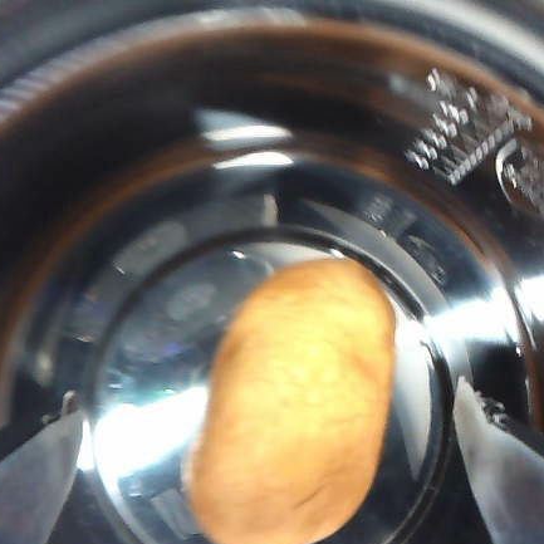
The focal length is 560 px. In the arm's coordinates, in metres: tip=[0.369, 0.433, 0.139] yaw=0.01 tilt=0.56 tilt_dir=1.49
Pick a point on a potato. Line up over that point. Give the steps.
Potato: pixel (295, 402)
Where the gripper would land: (271, 409)
Offset right in the image ≈ 0.006 m
Offset up in the image ≈ 0.002 m
Image right, in the arm's axes = (cos(yaw), sin(yaw)) = (cos(0.01), sin(0.01)) = (1.000, 0.010)
Image up, in the arm's axes = (-sin(yaw), cos(yaw)) = (-0.010, 1.000)
Move = offset right × image right + offset up × image up = 0.006 × (1.000, 0.010) + 0.002 × (-0.010, 1.000) = (0.006, 0.002) m
Goal = tip + move = (0.369, 0.433) + (0.006, 0.002) = (0.375, 0.435) m
Length of the move = √(0.006² + 0.002²) = 0.006 m
Lined up to begin with (within 0.02 m)? 0.006 < 0.02, so yes
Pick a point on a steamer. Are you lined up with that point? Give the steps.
Steamer: pixel (515, 290)
Where the gripper would land: (271, 409)
Offset right in the image ≈ 0.077 m
Offset up in the image ≈ 0.038 m
Image right, in the arm's axes = (cos(yaw), sin(yaw)) = (cos(0.01), sin(0.01)) = (1.000, 0.010)
Image up, in the arm's axes = (-sin(yaw), cos(yaw)) = (-0.010, 1.000)
Move = offset right × image right + offset up × image up = 0.077 × (1.000, 0.010) + 0.038 × (-0.010, 1.000) = (0.077, 0.039) m
Goal = tip + move = (0.369, 0.433) + (0.077, 0.039) = (0.446, 0.472) m
Length of the move = √(0.077² + 0.039²) = 0.086 m
Lined up (within 0.02 m)? 0.086 ≥ 0.02, so no
